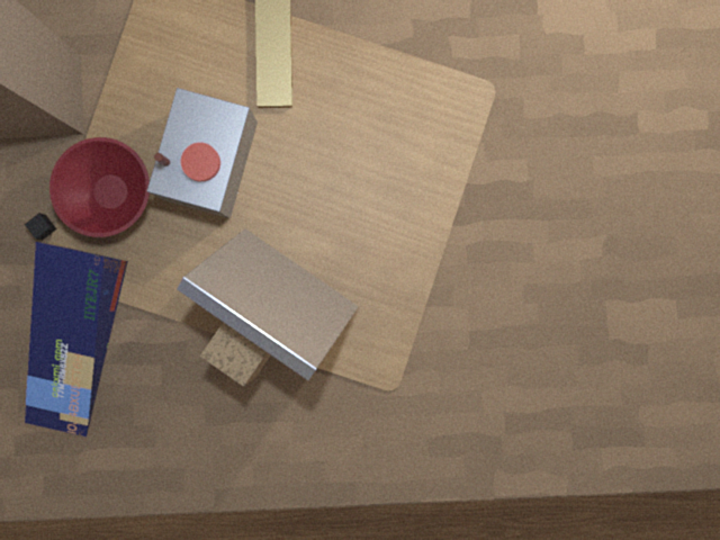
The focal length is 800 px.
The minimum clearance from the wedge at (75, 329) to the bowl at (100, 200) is 0.6 inches.
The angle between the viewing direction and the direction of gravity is 2°.
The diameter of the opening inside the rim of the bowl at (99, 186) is 3.2 inches.
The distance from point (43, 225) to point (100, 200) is 2.2 inches.
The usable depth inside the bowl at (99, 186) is 1.2 inches.
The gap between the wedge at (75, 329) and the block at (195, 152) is 2.6 inches.
